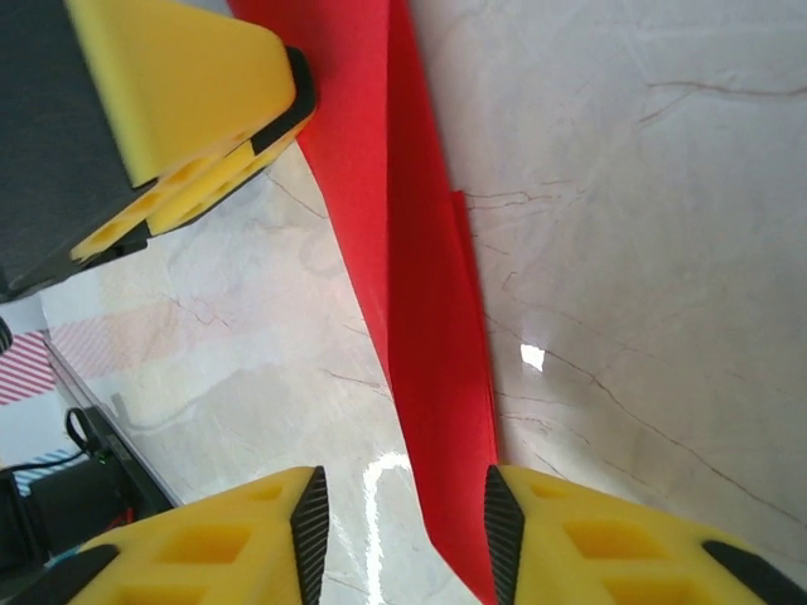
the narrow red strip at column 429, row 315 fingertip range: 4 cm.
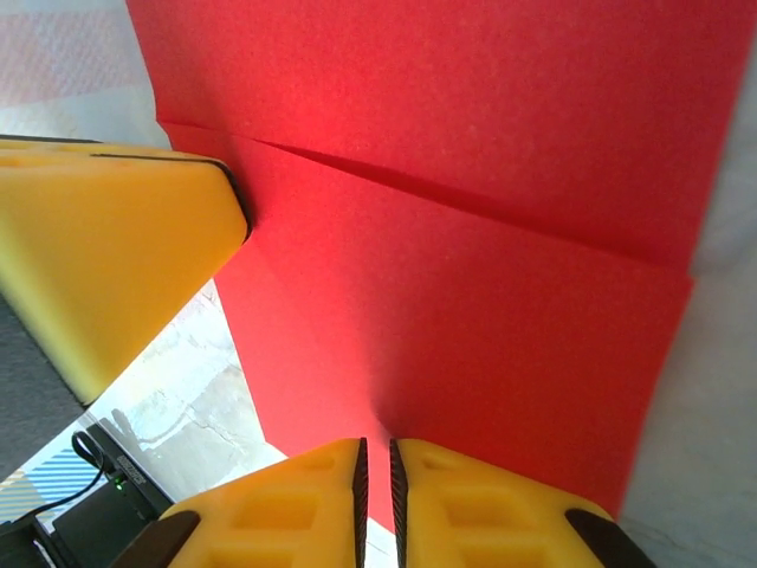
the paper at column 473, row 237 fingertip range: 6 cm.
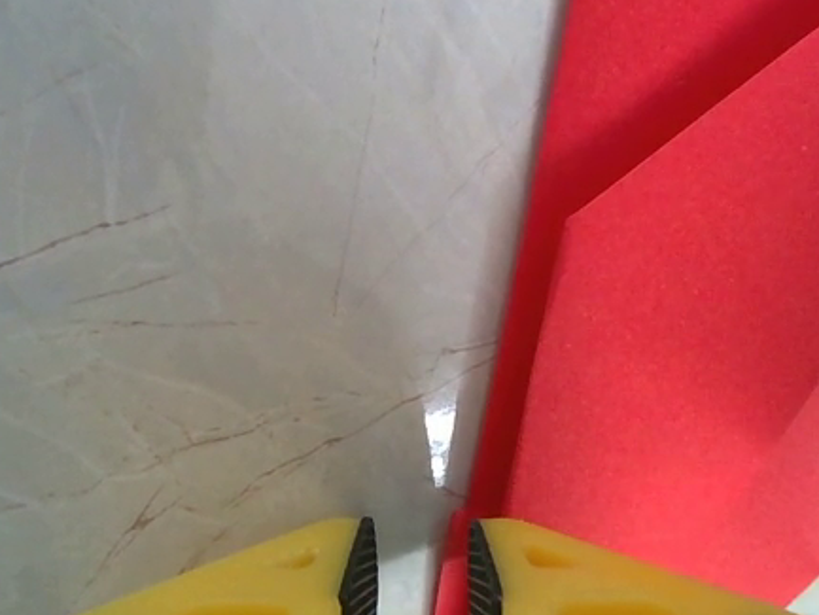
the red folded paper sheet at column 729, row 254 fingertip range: 6 cm.
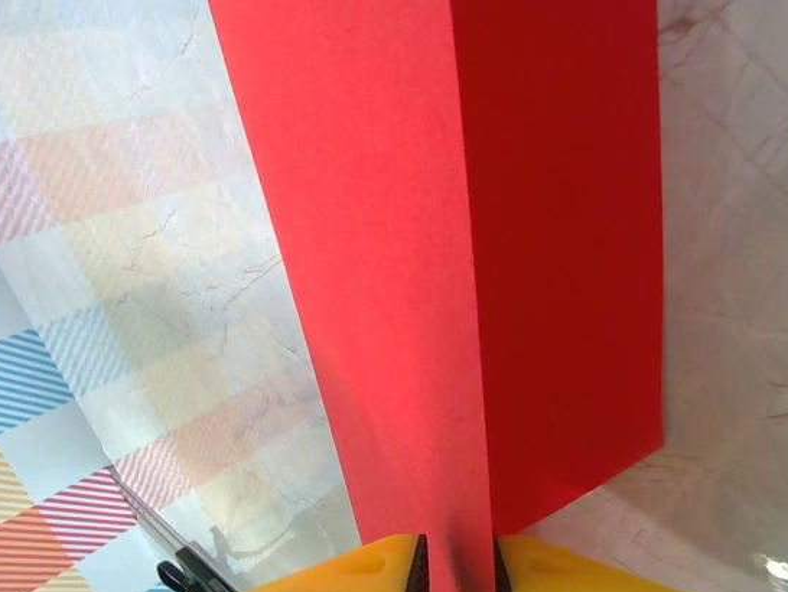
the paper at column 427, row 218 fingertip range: 6 cm.
